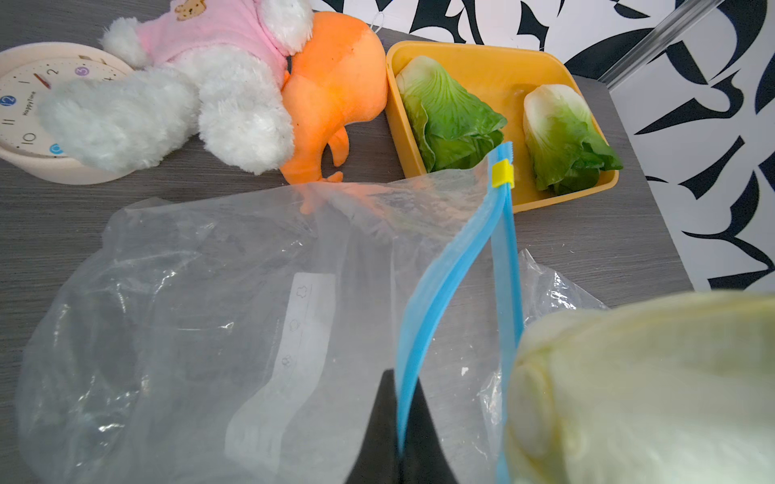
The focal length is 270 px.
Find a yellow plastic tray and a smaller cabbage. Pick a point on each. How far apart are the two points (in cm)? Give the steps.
Yellow plastic tray: pixel (499, 73), depth ≈ 45.3 cm
Smaller cabbage: pixel (569, 150), depth ≈ 37.2 cm
Offset across the image ≈ 15.8 cm
Depth offset = 45.3 − 37.2 = 8.1 cm
Distance = √(offset across the image² + depth offset²) = √(15.8² + 8.1²) = 17.8 cm
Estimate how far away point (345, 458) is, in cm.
25.1
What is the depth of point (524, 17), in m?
0.507
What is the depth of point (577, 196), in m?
0.377
